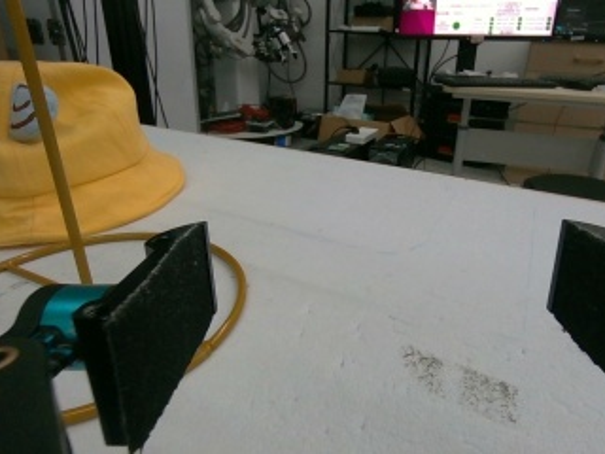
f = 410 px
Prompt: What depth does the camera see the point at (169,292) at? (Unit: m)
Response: 0.078 m

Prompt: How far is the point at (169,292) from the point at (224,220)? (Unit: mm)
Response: 253 mm

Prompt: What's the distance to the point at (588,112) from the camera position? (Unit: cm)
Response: 205.7 cm

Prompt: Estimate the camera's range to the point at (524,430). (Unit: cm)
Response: 14.9 cm

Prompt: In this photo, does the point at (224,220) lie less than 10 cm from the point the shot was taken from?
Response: Nope

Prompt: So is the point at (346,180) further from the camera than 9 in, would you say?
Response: Yep

